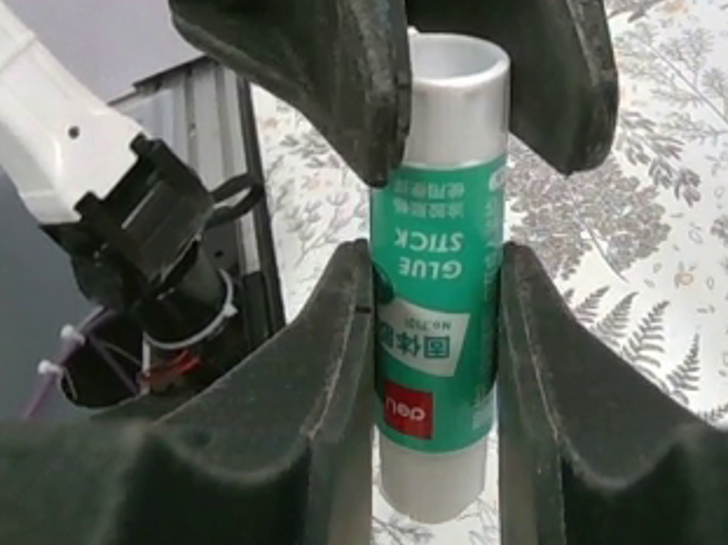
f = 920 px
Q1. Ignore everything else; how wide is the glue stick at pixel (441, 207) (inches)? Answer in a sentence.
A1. In reality, the glue stick at pixel (441, 207) is 0.7 inches wide.

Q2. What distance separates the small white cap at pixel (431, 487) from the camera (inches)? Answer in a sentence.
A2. The depth of the small white cap at pixel (431, 487) is 5.5 inches.

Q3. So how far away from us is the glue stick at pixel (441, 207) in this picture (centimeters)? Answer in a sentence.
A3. In camera coordinates, the glue stick at pixel (441, 207) has a depth of 12.1 centimeters.

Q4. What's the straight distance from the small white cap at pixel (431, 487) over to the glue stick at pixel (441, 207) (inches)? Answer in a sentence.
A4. A straight line from the small white cap at pixel (431, 487) to the glue stick at pixel (441, 207) would be 1.9 inches long.

